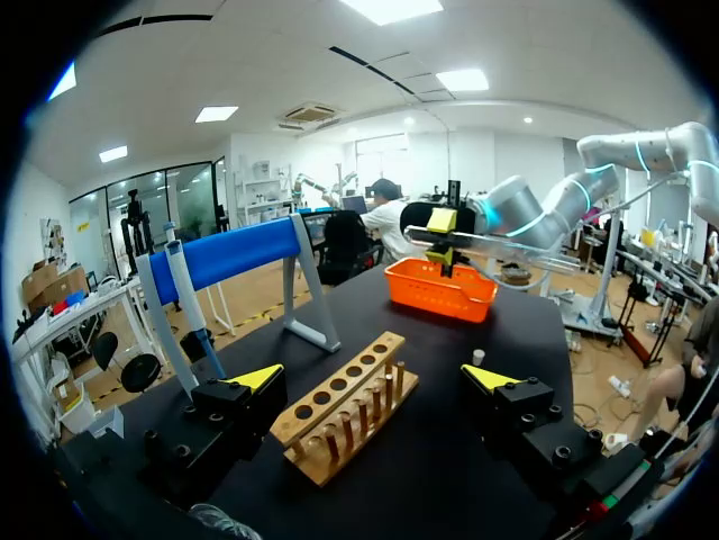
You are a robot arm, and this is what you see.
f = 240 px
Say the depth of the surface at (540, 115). About 2.413 meters
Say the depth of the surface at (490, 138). About 3.927 meters
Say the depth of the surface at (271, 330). About 0.542 meters
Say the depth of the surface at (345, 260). About 1.655 meters
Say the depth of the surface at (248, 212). About 4.097 meters
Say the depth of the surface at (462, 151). About 4.398 meters
